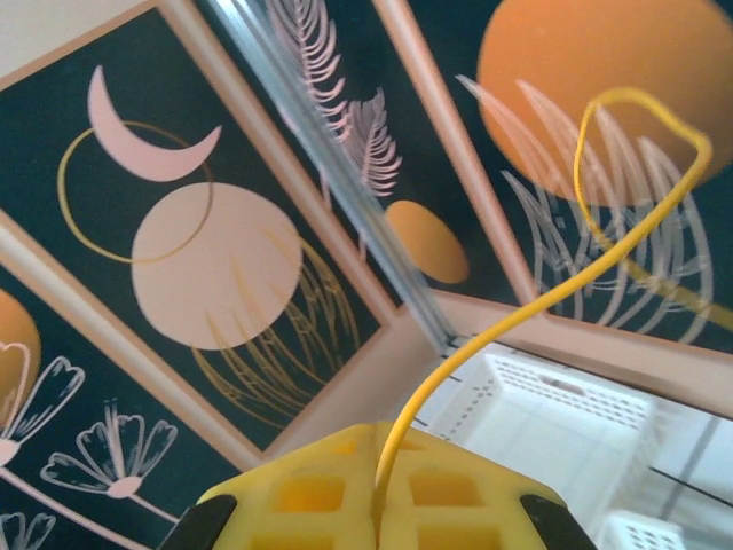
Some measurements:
[request] Please tell me the depth of pixel x=693, y=273 as seen from the camera.
(A) 12 inches (B) 17 inches (C) 26 inches (D) 39 inches
[reply] (B) 17 inches
[request] What's the depth of pixel x=440, y=423 in this frame?
(A) 28 inches (B) 54 inches
[reply] (A) 28 inches
[request] Work out how far pixel x=693, y=273 is from pixel x=285, y=342.
(A) 47 inches (B) 22 inches
[reply] (B) 22 inches
[request] Could you estimate how far pixel x=384, y=248 is from the camera?
(A) 10 inches (B) 18 inches (C) 32 inches (D) 58 inches
[reply] (C) 32 inches
[request] Range to pixel x=285, y=342?
(A) 54 inches (B) 30 inches (C) 98 inches (D) 177 inches
[reply] (B) 30 inches
